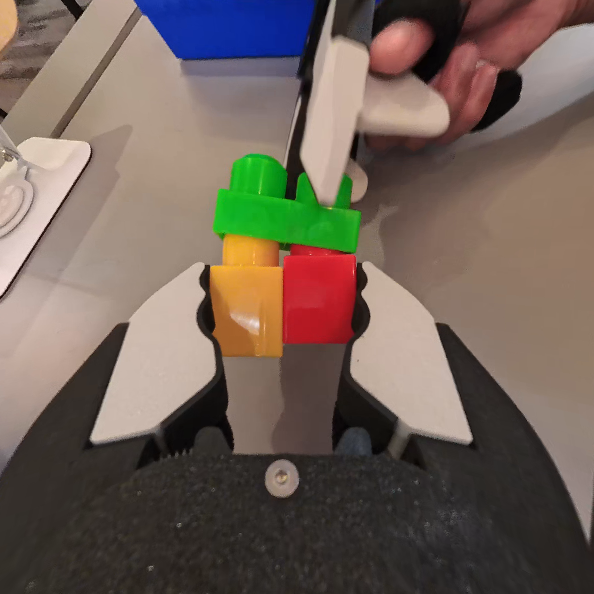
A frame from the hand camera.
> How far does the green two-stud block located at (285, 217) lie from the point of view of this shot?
Roughly 4.6 inches.
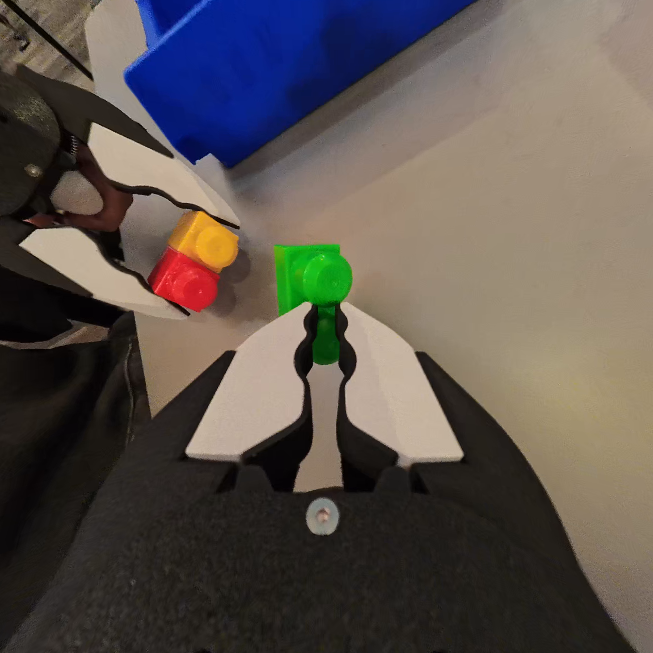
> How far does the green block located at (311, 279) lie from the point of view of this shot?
Roughly 5.0 inches.
